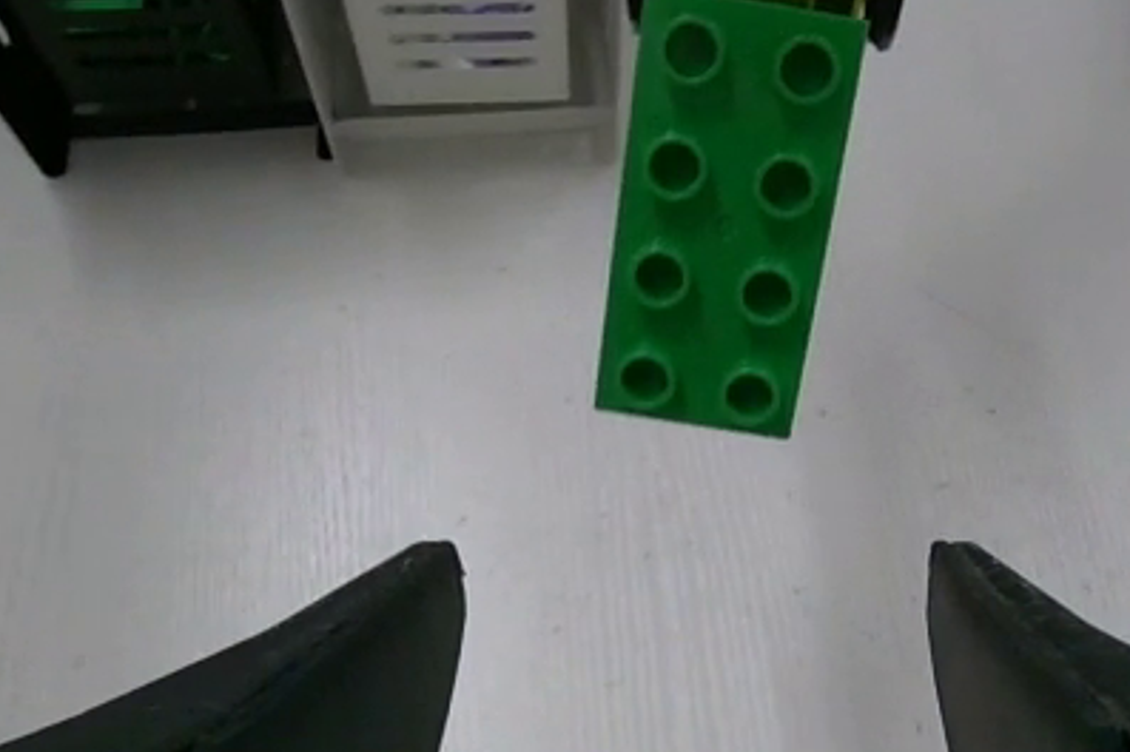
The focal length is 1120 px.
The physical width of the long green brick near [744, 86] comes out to three centimetres.
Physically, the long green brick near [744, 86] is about six centimetres in length.
